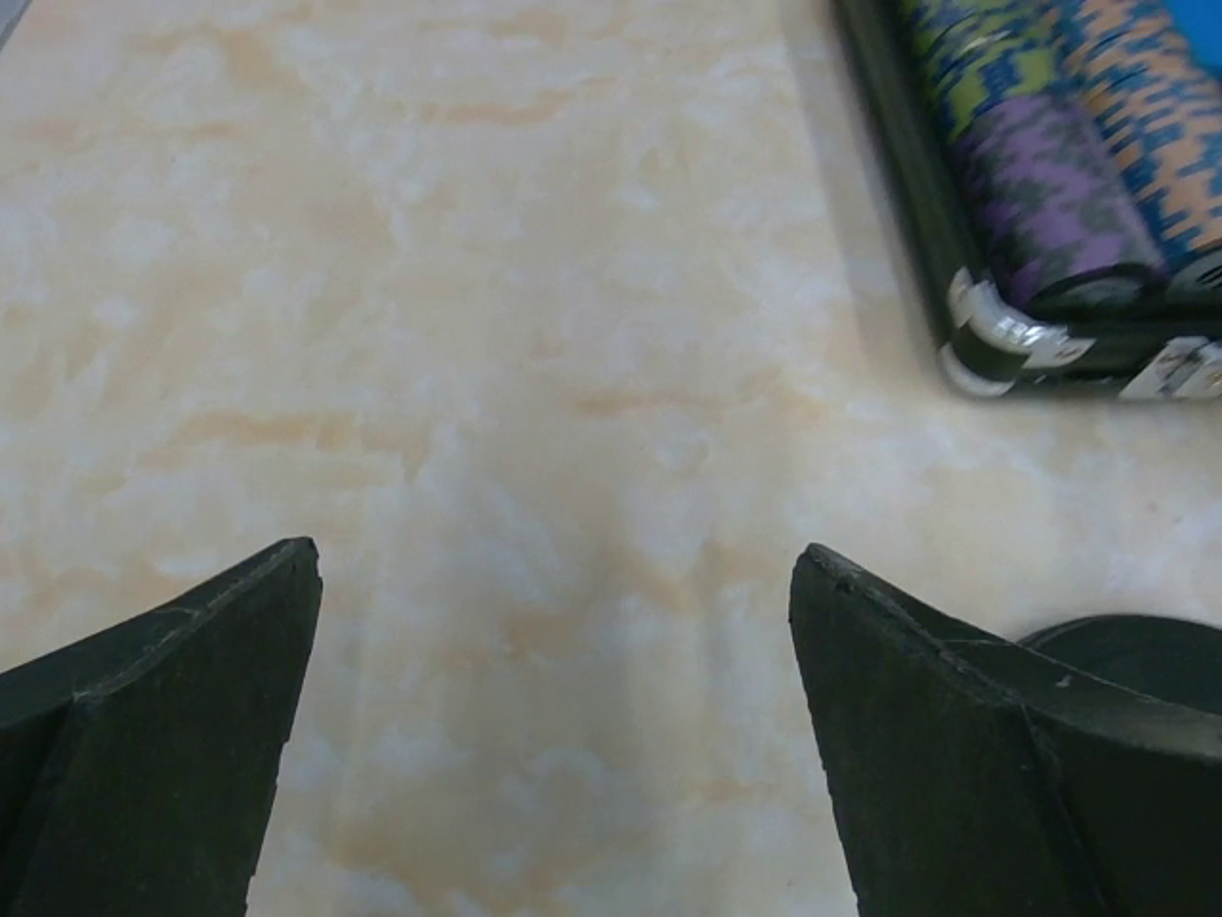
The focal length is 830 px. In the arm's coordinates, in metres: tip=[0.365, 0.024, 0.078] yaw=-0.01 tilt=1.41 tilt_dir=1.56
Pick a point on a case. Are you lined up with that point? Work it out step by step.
Case: pixel (1192, 348)
Where the gripper would land if it went straight down: (546, 673)
Gap right in the picture ~ 0.165 m
Gap up in the picture ~ 0.073 m
Picture right, in the arm's axes = (cos(yaw), sin(yaw)) = (cos(-0.01), sin(-0.01)) = (1.000, -0.010)
Picture up, in the arm's axes = (-sin(yaw), cos(yaw)) = (0.010, 1.000)
Move = gap right * picture right + gap up * picture up = 0.165 * (1.000, -0.010) + 0.073 * (0.010, 1.000) = (0.166, 0.071) m
Goal = tip + move = (0.365, 0.024) + (0.166, 0.071) = (0.531, 0.095) m
Distance to move = sqrt(0.166**2 + 0.071**2) = 0.181 m
Lined up (within 0.02 m)? 0.181 >= 0.02, so no
